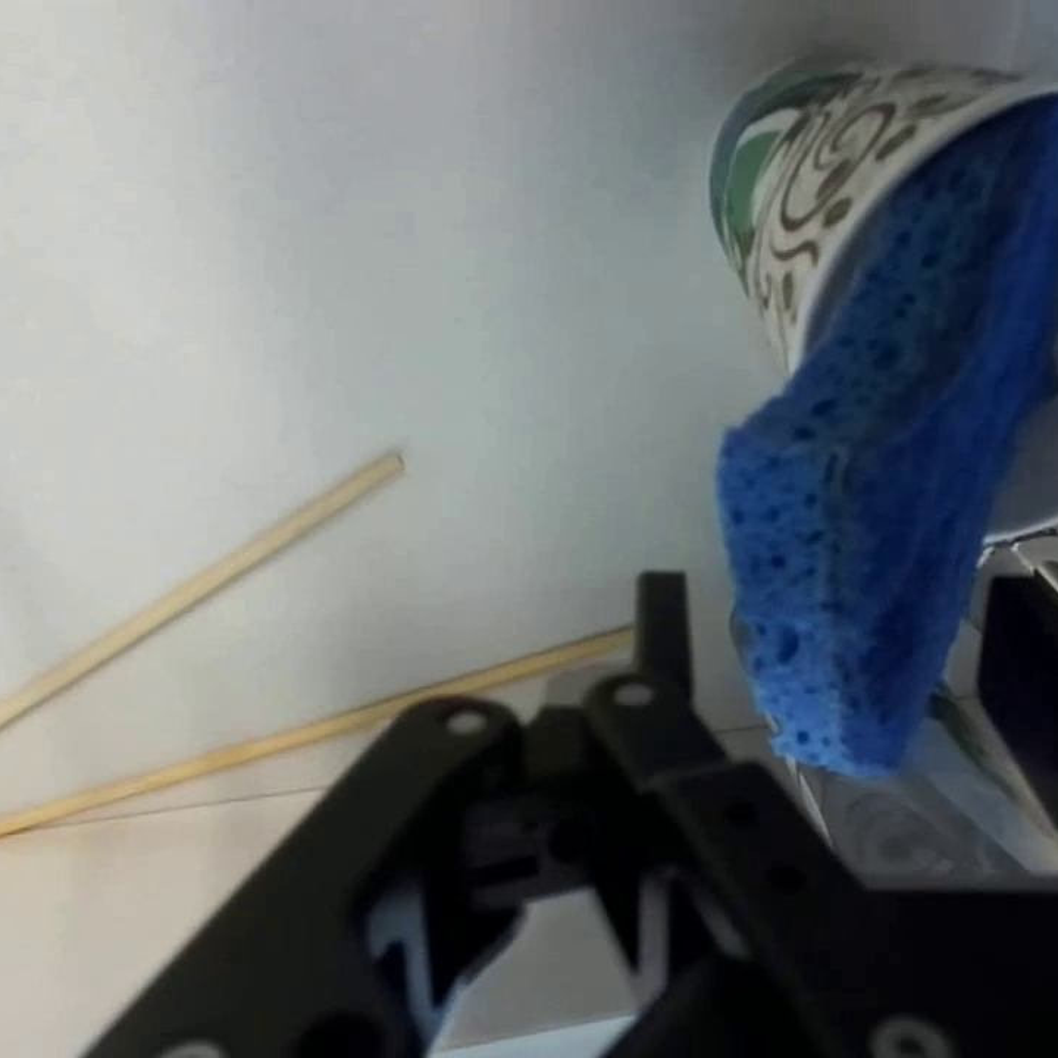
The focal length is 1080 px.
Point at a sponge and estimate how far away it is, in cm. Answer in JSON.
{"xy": [861, 465], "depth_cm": 13.7}
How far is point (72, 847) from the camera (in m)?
0.34
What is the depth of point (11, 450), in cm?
27.8
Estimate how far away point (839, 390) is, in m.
0.15
